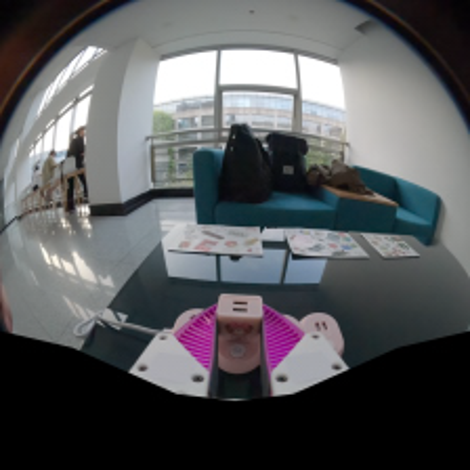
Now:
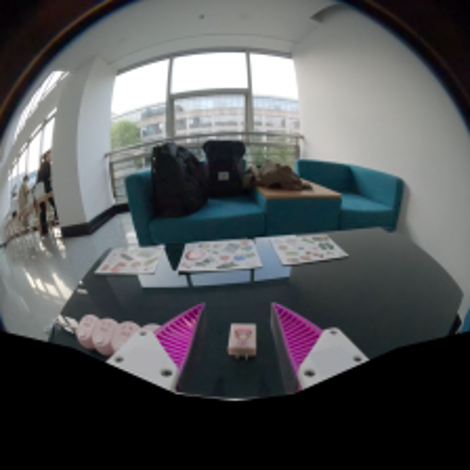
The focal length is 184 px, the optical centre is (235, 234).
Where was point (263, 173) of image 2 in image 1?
[332, 172]
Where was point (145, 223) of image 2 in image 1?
[211, 206]
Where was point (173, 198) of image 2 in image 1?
[246, 182]
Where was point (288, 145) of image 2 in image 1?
[334, 151]
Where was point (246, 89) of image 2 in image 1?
[296, 89]
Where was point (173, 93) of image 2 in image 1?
[221, 84]
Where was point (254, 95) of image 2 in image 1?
[302, 97]
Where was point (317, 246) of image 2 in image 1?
[397, 245]
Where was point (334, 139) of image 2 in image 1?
[380, 150]
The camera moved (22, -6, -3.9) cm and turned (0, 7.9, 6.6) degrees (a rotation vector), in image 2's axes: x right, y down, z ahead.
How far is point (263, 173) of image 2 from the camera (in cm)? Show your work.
In image 1: (332, 172)
Lens distortion: too large to triangulate
Depth by eye ≈ 99.0 cm
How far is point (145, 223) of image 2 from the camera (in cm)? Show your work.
In image 1: (211, 206)
Lens distortion: too large to triangulate
Depth by eye ≈ 87.8 cm
